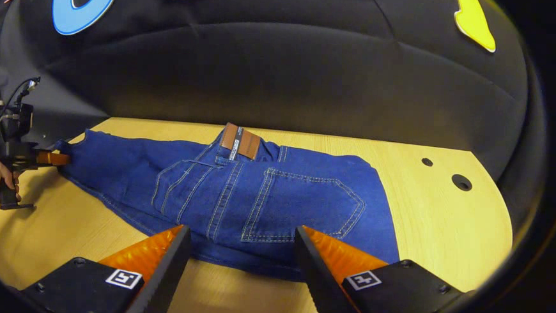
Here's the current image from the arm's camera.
The spot at pixel [156, 218]: less than 18 centimetres from camera? Return a boolean.
False
am i right that the spot at pixel [301, 192] is further from camera than the spot at pixel [240, 33]
Return a boolean.
False
In the actual world, the spot at pixel [156, 218] is how far from the spot at pixel [240, 33]? Tell me briefly.
They're about 36.5 centimetres apart.
